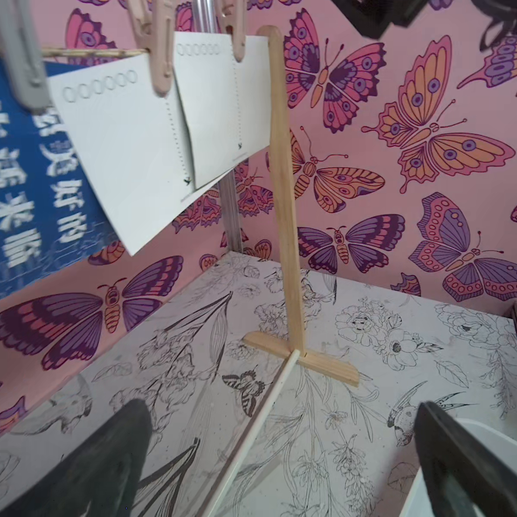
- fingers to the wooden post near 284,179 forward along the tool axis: 12 inches
